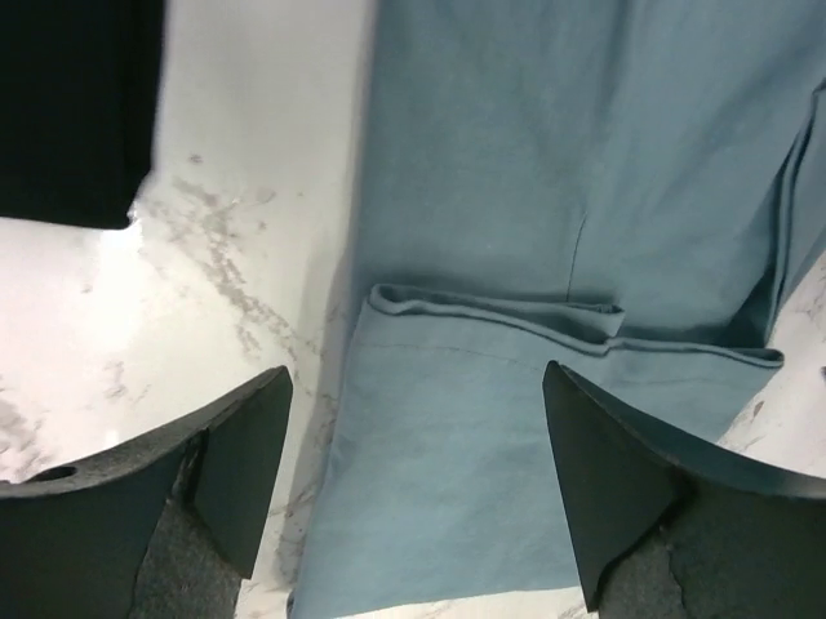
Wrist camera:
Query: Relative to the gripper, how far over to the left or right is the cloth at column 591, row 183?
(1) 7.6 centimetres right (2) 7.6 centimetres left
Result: 1
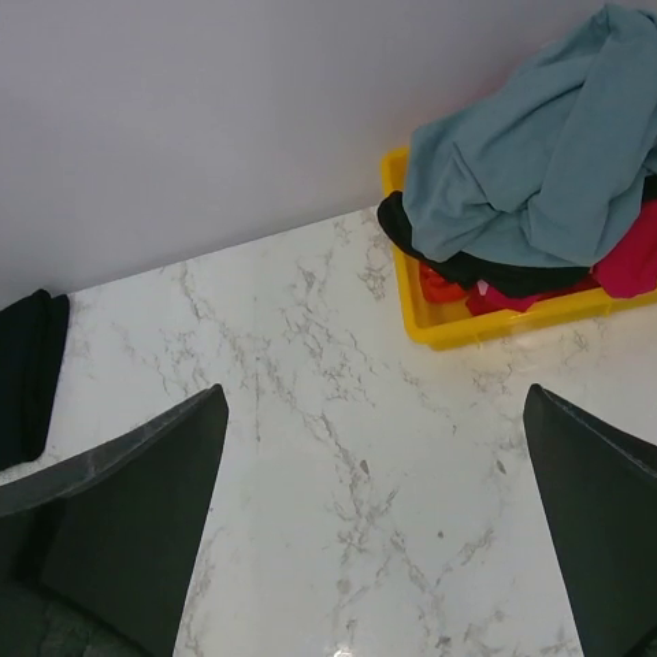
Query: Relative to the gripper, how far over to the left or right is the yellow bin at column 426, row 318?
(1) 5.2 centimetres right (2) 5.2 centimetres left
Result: 1
